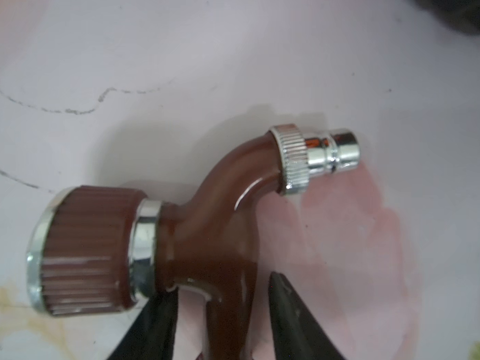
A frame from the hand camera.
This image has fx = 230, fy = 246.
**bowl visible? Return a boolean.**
False

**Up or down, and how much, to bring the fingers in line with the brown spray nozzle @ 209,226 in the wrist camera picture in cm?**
up: 3.4

